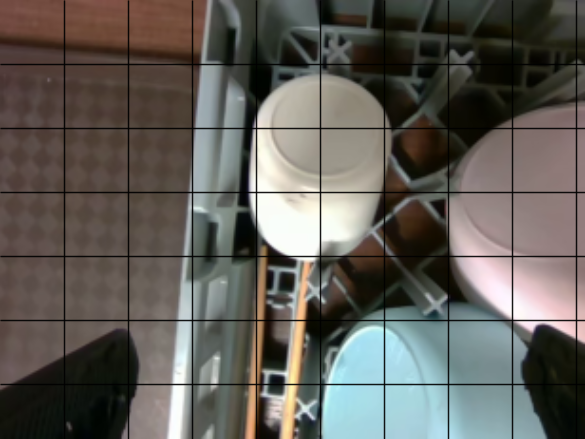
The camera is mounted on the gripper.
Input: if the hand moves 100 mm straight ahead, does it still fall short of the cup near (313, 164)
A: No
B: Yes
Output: A
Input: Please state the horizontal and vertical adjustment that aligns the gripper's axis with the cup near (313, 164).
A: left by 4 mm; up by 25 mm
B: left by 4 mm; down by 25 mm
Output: A
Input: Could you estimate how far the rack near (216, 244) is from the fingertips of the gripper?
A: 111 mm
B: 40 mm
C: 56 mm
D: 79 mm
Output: A
